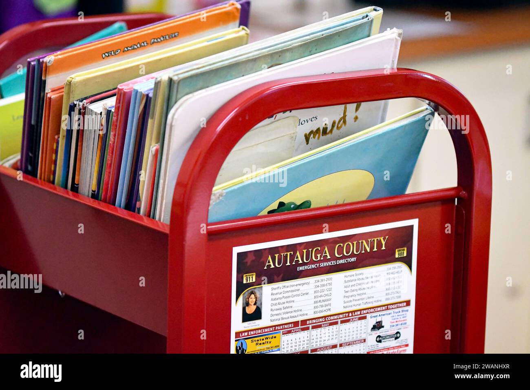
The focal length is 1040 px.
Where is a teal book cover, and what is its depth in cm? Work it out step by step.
Pixel: (330, 172)
Opposite edges: (210, 211), (424, 140)
Apparent size = sqrt((424 - 210)^2 + (211 - 140)^2) = 225 px
Actual size: about 27.0 cm
Distance from the camera = focal length * actual size / apparent size = 1040 * 27.0 / 225 = 124.8 cm
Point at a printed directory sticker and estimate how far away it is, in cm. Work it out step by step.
Pixel: (327, 292)
Opposite edges: (232, 308), (415, 278)
Apparent size = sqrt((415 - 232)^2 + (308 - 278)^2) = 185 px
Actual size: about 21.3 cm
Distance from the camera = focal length * actual size / apparent size = 1040 * 21.3 / 185 = 119.7 cm
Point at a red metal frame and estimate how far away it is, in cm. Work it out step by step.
Pixel: (305, 95)
Opposite edges: (170, 238), (488, 158)
Apparent size = sqrt((488 - 170)^2 + (238 - 158)^2) = 328 px
Actual size: about 35.8 cm
Distance from the camera = focal length * actual size / apparent size = 1040 * 35.8 / 328 = 113.5 cm
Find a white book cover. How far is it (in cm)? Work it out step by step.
Pixel: (227, 90)
Opposite edges: (165, 151), (400, 31)
Apparent size = sqrt((400 - 165)^2 + (151 - 31)^2) = 264 px
Actual size: about 29.6 cm
Distance from the camera = focal length * actual size / apparent size = 1040 * 29.6 / 264 = 116.6 cm
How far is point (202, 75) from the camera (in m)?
1.146
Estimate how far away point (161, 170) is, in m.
1.166
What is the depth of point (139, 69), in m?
1.301
